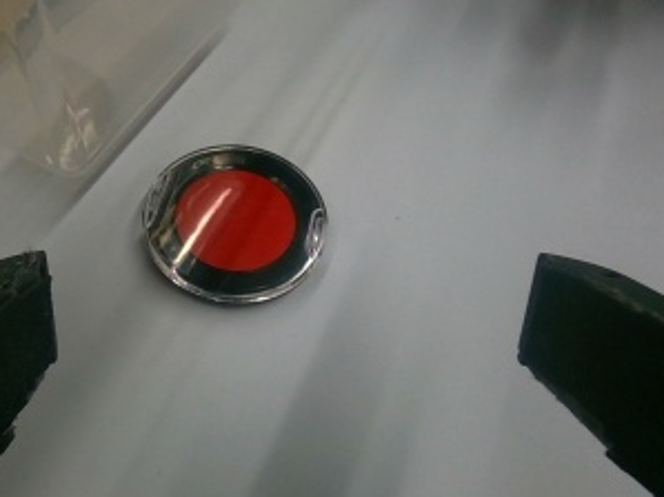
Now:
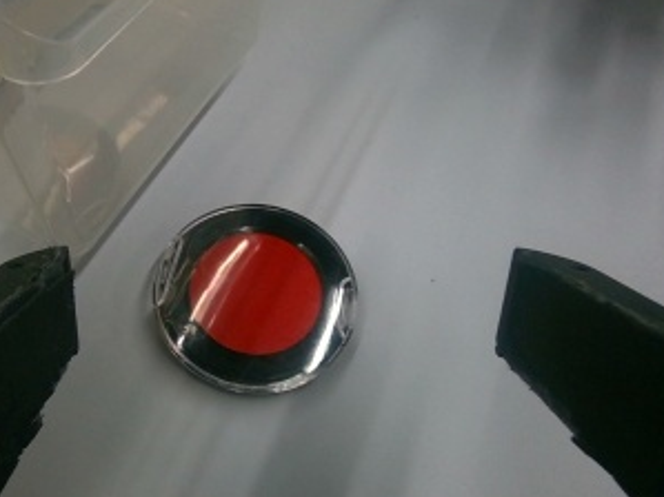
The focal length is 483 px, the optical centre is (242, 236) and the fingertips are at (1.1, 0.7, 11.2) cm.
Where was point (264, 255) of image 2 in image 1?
[243, 190]
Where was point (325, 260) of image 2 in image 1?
[299, 194]
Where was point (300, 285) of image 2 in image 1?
[276, 214]
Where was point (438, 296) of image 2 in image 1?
[401, 229]
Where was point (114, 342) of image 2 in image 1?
[106, 261]
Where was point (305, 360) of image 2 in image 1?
[278, 276]
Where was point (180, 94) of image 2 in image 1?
[172, 49]
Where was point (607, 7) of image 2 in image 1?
out of view
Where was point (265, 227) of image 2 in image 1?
[246, 166]
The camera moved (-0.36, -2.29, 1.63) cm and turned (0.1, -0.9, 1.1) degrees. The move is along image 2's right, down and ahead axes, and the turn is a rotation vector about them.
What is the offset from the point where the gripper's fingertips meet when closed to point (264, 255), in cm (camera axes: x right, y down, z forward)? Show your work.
In image 1: (243, 190)
Lens distortion: small
With the camera's turn undone = (243, 190) rotated by (-0.1, 0.9, -1.1) degrees = (250, 191)
Parallax in y = 191 - 255 = -64 px
Pixels from centre = 191 - 236 = -45 px
Depth = (focal length * move down - pixels from centre * move ahead) / parallax = (483 * (-2.29) - (-45) * 1.63) / (-64) = (-1106.07 - (-73.35)) / (-64) = -1032.72 / (-64) = 16.1 cm
Right of the camera = (x - centre x) * depth / focal length = (264 - 242) * 16.1 / 483 = 0.7 cm
Down from the camera = (y - centre y) * depth / focal length = (255 - 236) * 16.1 / 483 = 0.6 cm
From the fingertips = (right, down, depth) - fingertips = (0.7, 0.6, 16.1) - (1.1, 0.7, 11.2) = (-0.4, -0.1, 4.9) cm
Between the fingers? no
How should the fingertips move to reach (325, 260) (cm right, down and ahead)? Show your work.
In image 1: (299, 194)
Lens distortion: small
With the camera's turn undone = (299, 194) rotated by (-0.1, 0.9, -1.1) degrees = (306, 194)
Parallax in y = 194 - 260 = -66 px
Pixels from centre = 194 - 236 = -42 px
Depth = (focal length * move down - pixels from centre * move ahead) / parallax = (483 * (-2.29) - (-42) * 1.63) / (-66) = (-1106.07 - (-68.46)) / (-66) = -1037.61 / (-66) = 15.7 cm
Right of the camera = (x - centre x) * depth / focal length = (325 - 242) * 15.7 / 483 = 2.7 cm
Down from the camera = (y - centre y) * depth / focal length = (260 - 236) * 15.7 / 483 = 0.8 cm
From the fingertips = (right, down, depth) - fingertips = (2.7, 0.8, 15.7) - (1.1, 0.7, 11.2) = (1.6, 0.1, 4.5) cm
Between the fingers? no
